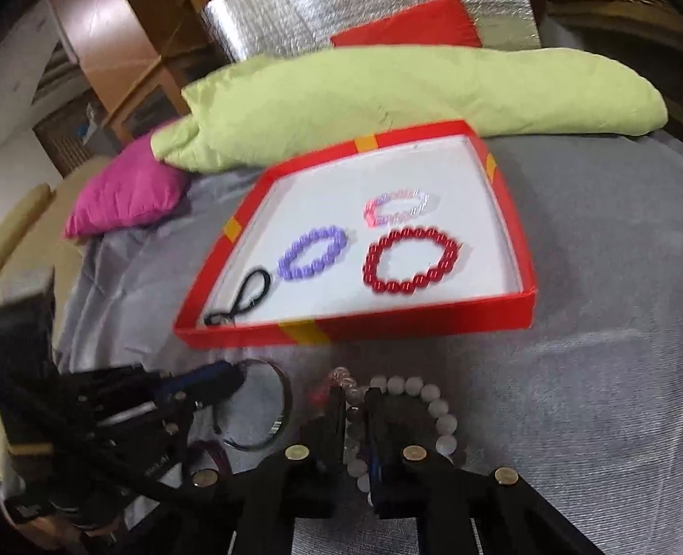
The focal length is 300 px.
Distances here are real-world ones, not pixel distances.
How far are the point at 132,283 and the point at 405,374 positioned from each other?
1.709ft

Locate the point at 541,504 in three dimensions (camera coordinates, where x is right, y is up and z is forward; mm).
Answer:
(48, -52, 43)

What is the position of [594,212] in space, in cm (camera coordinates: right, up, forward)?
(20.3, 6.2, 17.3)

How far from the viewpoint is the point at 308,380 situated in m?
0.171

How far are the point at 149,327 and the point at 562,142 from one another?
21.58 inches

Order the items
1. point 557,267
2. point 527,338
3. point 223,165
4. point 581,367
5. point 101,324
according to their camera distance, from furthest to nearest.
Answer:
point 223,165 > point 101,324 > point 557,267 > point 527,338 > point 581,367

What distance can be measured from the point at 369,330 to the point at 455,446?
7.8 centimetres

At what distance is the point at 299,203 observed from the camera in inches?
13.08

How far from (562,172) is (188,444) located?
40.3 cm

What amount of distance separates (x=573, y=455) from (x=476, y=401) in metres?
0.058

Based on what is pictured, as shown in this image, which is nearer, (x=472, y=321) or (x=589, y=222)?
(x=472, y=321)

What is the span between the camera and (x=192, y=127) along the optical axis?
1.489 feet

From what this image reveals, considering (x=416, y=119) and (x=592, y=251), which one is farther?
(x=416, y=119)

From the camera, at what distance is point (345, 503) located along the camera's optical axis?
0.369 ft

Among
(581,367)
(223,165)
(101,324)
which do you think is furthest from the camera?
(223,165)

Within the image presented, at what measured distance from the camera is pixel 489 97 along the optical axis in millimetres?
273

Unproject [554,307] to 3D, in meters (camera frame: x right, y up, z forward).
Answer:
(0.122, -0.013, 0.138)

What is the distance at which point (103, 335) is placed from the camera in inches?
13.77

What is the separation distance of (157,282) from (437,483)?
44.5cm

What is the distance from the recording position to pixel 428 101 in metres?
0.309

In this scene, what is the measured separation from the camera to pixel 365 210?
254mm

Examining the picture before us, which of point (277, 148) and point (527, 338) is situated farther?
point (277, 148)

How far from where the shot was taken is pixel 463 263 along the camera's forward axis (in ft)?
0.588
